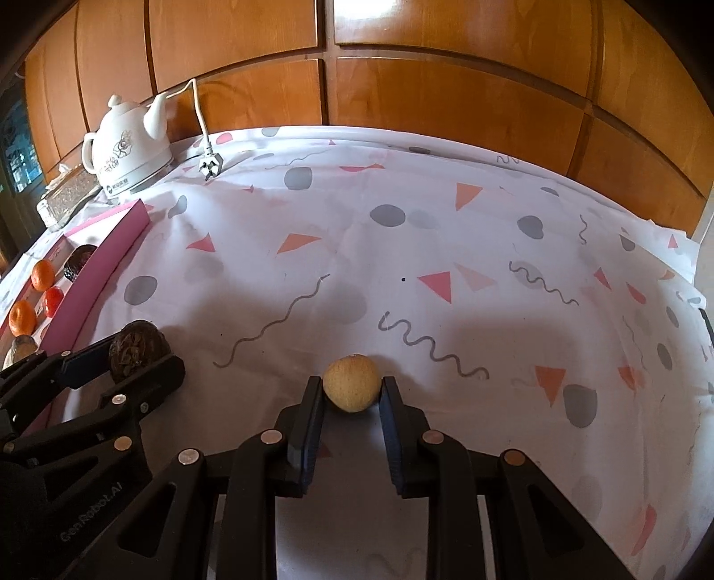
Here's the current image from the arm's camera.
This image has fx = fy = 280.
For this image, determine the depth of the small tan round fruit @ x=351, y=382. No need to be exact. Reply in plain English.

The z-distance from the camera to the small tan round fruit @ x=351, y=382 is 109 mm.

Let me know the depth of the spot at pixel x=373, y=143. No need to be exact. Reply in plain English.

The z-distance from the camera to the spot at pixel x=373, y=143 is 328 mm.

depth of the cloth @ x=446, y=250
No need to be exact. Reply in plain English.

The cloth @ x=446, y=250 has a depth from the camera of 198 mm.

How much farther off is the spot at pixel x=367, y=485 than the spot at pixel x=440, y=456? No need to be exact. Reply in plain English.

The extra depth of the spot at pixel x=367, y=485 over the spot at pixel x=440, y=456 is 30 mm.

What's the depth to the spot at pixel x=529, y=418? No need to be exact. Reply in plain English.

The spot at pixel x=529, y=418 has a depth from the camera of 113 mm.

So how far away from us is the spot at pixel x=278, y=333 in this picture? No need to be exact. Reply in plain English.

The distance from the camera to the spot at pixel x=278, y=333 is 147 mm.

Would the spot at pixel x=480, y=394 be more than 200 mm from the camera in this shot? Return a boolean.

false

